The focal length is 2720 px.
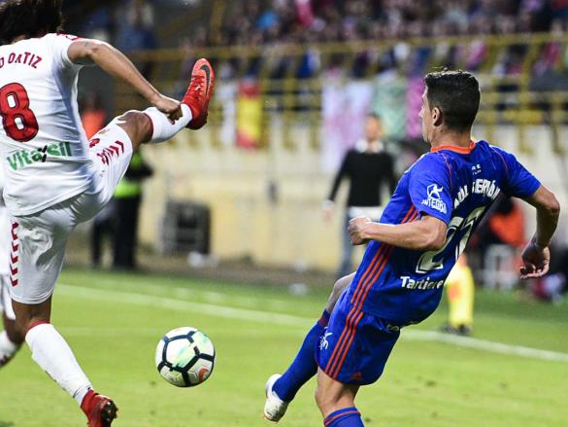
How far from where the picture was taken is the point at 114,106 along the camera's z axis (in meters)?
62.1

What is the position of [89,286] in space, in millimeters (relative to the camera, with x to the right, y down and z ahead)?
(-2832, 1062, 39654)

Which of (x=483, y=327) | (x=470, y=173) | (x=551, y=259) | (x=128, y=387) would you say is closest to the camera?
(x=470, y=173)

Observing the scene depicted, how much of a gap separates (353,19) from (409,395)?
32.4 m

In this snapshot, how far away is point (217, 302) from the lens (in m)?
35.7

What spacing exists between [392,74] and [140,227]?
11.4 m

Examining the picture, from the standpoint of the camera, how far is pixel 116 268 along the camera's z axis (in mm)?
46466

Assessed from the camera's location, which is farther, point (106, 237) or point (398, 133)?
point (106, 237)

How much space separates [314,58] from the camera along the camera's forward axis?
2041 inches

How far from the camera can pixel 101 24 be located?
67.5 meters

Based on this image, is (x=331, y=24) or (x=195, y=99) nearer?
(x=195, y=99)

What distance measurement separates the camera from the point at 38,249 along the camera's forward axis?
1437cm

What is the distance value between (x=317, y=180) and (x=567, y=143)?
8489 millimetres

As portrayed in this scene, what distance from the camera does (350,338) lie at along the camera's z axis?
12719 mm

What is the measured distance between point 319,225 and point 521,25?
21.4 ft

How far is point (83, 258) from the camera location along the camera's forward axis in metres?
51.7

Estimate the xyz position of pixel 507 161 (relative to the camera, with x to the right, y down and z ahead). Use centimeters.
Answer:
(108, -25, 1317)

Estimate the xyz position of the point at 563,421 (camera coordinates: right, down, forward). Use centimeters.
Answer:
(187, 139, 1822)

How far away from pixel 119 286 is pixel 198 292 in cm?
183

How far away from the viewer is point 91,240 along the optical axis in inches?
1960

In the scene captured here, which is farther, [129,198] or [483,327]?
[129,198]

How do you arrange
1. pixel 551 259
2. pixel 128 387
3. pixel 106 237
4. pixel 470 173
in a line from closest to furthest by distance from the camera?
pixel 470 173
pixel 128 387
pixel 551 259
pixel 106 237

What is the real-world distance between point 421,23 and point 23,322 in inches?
1334
